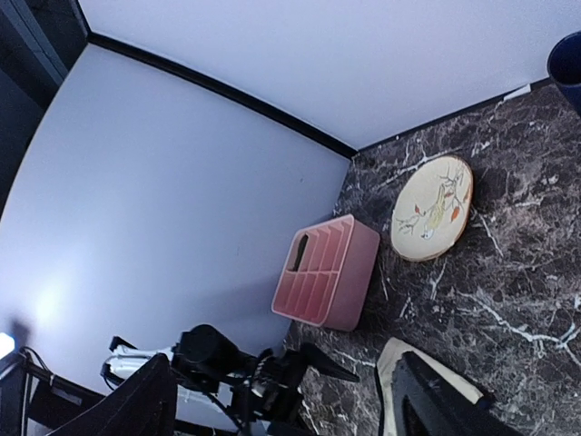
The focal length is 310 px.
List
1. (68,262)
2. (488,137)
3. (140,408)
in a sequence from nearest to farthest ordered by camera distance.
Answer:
(140,408) → (488,137) → (68,262)

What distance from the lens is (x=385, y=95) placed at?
25.06 inches

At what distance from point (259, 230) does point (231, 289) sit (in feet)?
0.622

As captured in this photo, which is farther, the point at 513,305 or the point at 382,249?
the point at 382,249

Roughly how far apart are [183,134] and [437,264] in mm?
731

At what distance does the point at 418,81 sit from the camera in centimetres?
54.0

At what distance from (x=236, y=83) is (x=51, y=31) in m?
2.565

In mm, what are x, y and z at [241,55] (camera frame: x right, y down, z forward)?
(-102, -402, 698)

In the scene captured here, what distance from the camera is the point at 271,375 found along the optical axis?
31.1 cm

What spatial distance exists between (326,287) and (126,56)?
87.1cm

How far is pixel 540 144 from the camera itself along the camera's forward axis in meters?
0.330

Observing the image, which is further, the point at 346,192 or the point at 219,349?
the point at 346,192

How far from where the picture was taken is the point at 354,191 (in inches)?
33.22

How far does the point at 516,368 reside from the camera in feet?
0.849

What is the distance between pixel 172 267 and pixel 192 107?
1.526 feet

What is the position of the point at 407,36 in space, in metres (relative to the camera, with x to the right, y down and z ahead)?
(0.216, -0.312, 0.445)

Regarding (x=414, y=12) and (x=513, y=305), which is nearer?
(x=513, y=305)

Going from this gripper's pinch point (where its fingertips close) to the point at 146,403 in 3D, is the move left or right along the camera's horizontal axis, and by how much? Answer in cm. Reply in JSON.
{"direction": "left", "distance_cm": 3.6}

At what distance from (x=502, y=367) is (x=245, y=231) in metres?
0.729

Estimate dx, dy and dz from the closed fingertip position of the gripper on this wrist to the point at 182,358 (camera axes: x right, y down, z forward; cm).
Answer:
(-13.1, 13.3, 27.5)

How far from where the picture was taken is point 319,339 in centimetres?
70.0

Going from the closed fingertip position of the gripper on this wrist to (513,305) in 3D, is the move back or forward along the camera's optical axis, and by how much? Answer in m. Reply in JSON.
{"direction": "forward", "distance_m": 0.208}

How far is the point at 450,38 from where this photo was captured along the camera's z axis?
399mm

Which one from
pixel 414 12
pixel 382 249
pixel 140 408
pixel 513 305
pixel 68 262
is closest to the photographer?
pixel 140 408

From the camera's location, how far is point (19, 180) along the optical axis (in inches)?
26.19

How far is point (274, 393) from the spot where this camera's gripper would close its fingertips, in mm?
308

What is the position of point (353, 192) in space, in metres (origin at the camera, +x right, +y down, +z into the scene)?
(0.197, -0.071, 0.841)
